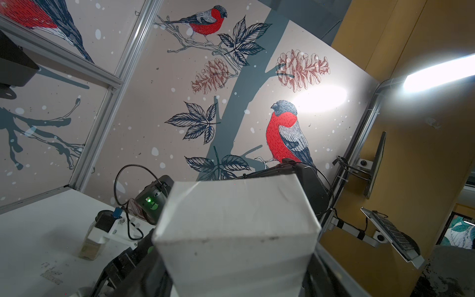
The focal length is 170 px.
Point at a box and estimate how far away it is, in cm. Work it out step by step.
Pixel: (236, 218)
Edges: (154, 235), (318, 235)
Apparent span = 318 − 154 = 164 px
True span ≈ 7.1 cm
Depth = focal length × true span / apparent span = 170 × 7.1 / 164 = 7.4 cm
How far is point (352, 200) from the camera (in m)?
0.801
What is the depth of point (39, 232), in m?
0.425
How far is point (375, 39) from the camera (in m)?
0.965
